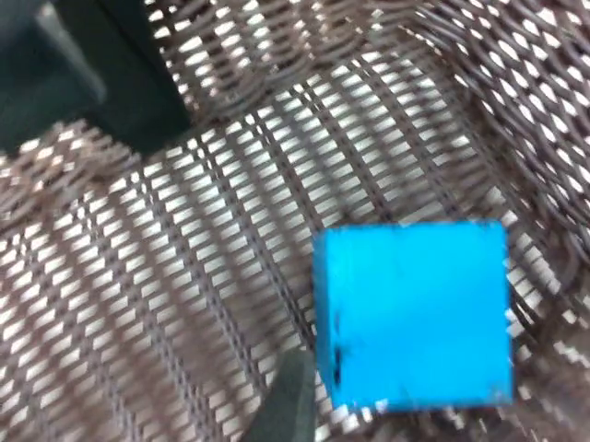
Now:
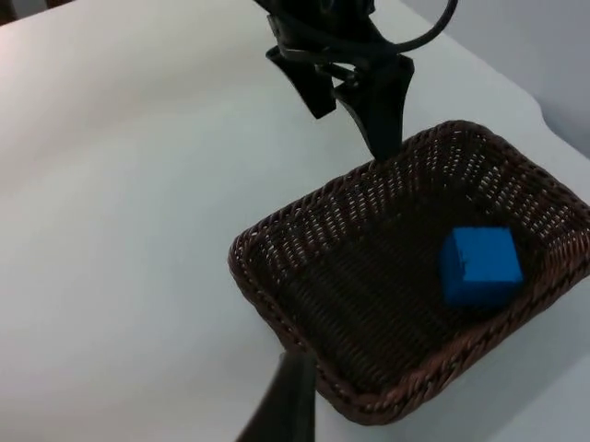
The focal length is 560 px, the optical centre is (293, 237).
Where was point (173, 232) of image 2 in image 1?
hidden
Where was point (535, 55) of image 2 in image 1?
out of view
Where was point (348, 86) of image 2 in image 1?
out of view
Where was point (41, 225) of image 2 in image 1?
out of view
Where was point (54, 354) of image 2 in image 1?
out of view
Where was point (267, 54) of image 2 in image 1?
out of view
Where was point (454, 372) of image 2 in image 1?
out of view
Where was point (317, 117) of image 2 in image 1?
out of view
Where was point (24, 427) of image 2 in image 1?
out of view
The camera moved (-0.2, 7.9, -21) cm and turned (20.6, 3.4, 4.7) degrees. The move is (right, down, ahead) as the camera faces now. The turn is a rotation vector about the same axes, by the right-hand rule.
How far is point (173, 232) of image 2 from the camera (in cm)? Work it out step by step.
Match in image 1: hidden, so can't triangulate
Depth by eye ≈ 54.4 cm
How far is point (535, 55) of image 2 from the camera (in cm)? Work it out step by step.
Match in image 1: out of view, so can't triangulate
Depth by eye ≈ 65.0 cm
